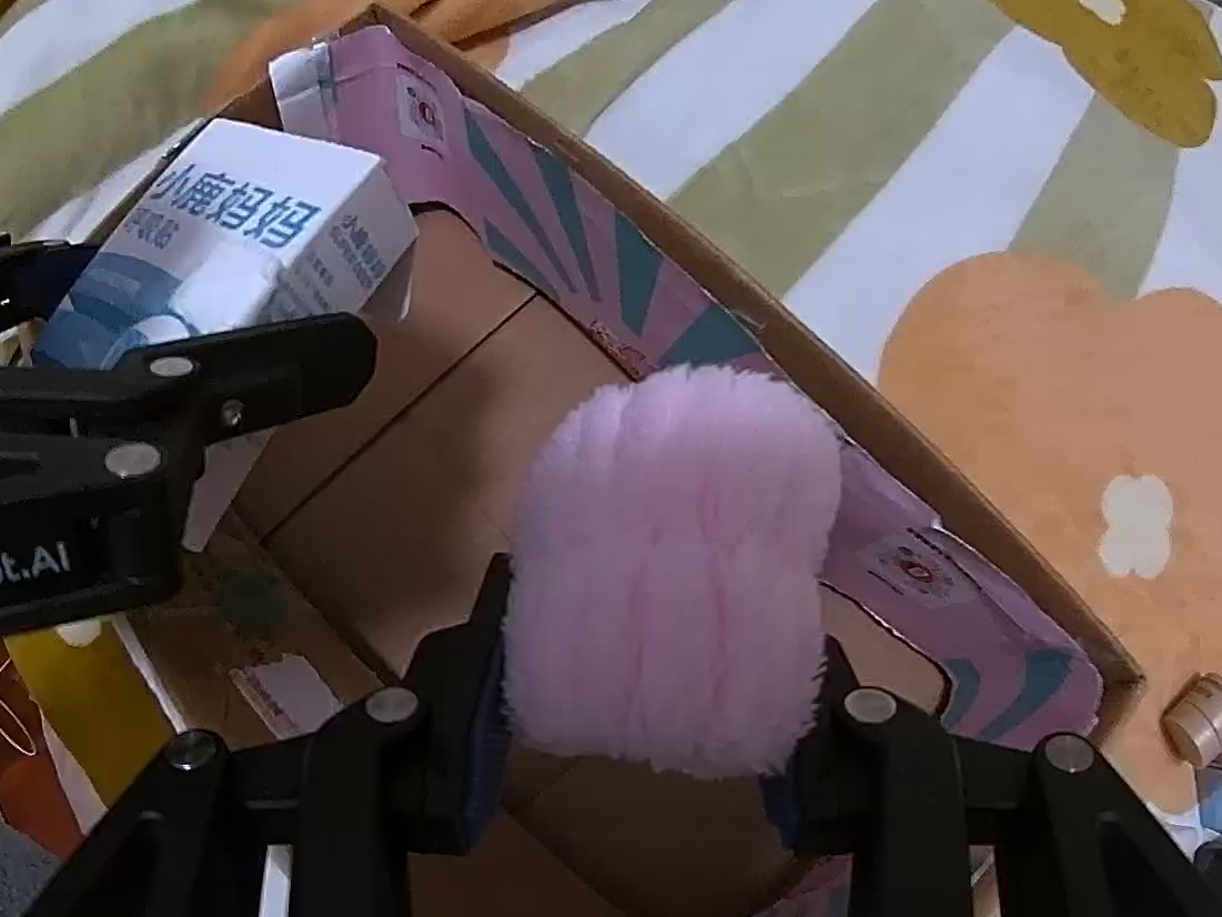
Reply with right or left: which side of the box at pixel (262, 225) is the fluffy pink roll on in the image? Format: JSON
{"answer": "right"}
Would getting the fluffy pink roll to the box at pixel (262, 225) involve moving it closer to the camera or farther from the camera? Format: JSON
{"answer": "farther"}
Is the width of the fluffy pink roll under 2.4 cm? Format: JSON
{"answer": false}
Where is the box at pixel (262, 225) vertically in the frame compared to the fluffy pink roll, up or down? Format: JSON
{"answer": "up"}
